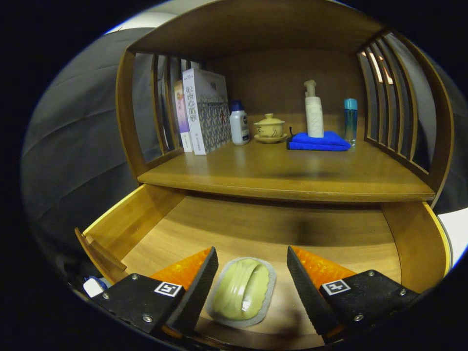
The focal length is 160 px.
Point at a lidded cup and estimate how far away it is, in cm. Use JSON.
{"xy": [269, 127], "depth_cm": 37.5}
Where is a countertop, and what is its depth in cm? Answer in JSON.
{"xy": [285, 175], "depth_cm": 22.3}
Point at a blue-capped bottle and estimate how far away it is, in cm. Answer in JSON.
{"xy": [350, 121], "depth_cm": 33.1}
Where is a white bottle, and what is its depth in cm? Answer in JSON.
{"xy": [239, 124], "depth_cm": 38.2}
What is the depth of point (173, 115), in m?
0.355
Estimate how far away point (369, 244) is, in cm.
19.5
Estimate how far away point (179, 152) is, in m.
0.405
